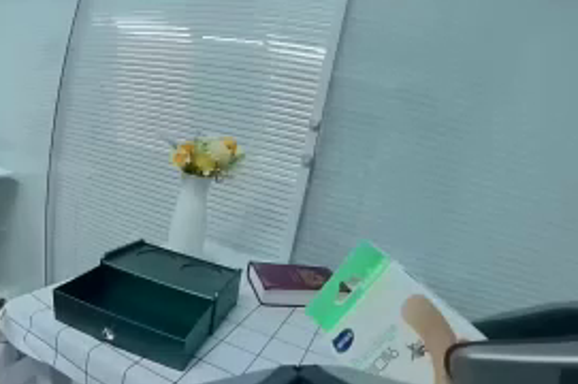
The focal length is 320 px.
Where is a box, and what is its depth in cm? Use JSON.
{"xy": [384, 325], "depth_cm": 18.2}
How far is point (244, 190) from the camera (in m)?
1.013
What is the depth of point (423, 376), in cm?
16.6
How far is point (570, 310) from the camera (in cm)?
16.3
